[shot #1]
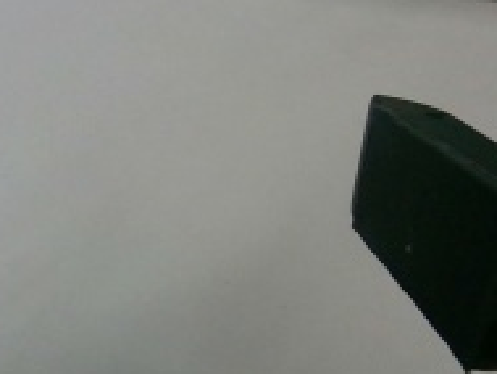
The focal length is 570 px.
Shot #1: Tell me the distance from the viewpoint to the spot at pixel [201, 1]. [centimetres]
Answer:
28.9 centimeters.
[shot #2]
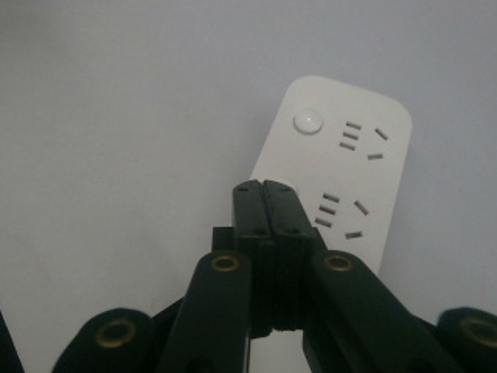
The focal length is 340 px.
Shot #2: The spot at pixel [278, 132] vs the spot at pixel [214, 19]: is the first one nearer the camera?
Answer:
Yep.
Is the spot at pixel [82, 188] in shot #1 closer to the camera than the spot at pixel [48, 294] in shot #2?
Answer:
Nope.
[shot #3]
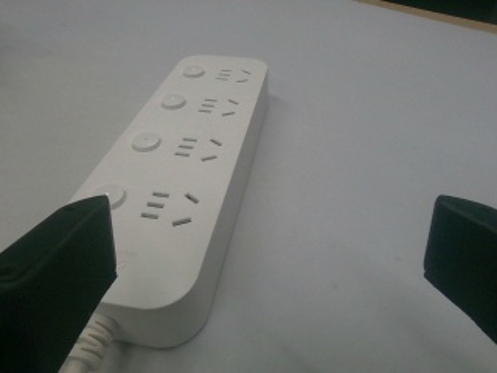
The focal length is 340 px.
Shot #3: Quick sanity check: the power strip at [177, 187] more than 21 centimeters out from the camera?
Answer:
Nope.
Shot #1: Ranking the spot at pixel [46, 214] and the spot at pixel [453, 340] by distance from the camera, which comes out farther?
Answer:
The spot at pixel [46, 214].
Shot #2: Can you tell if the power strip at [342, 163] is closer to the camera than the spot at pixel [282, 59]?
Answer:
Yep.
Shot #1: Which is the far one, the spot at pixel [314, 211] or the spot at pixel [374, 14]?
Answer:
The spot at pixel [374, 14].
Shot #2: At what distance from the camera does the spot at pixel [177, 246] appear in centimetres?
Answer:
17.8 centimeters.
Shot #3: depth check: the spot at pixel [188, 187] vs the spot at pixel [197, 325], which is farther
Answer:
The spot at pixel [188, 187].
